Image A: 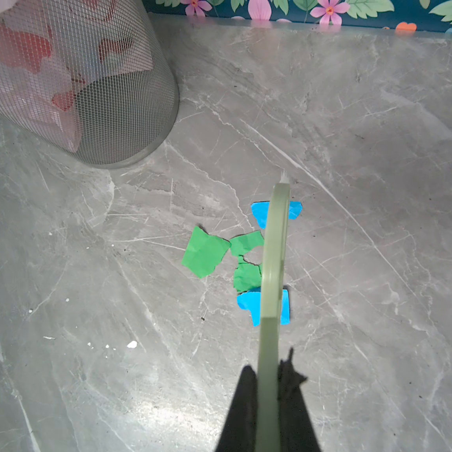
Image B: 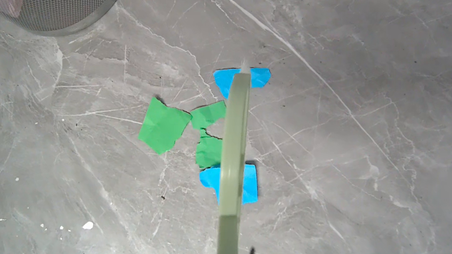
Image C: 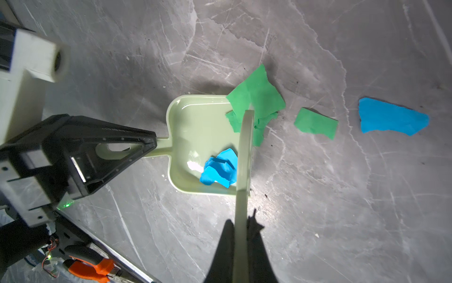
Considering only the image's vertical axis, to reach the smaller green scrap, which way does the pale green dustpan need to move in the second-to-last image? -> Up.
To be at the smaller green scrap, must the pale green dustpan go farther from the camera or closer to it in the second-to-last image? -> Farther.
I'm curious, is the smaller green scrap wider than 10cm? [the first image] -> No.
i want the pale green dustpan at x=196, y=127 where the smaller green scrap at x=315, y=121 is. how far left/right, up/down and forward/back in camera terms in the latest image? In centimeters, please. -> Right: 15.4cm; up: 0.5cm; back: 3.3cm.
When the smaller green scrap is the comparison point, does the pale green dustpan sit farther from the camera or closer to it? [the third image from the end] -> Closer.
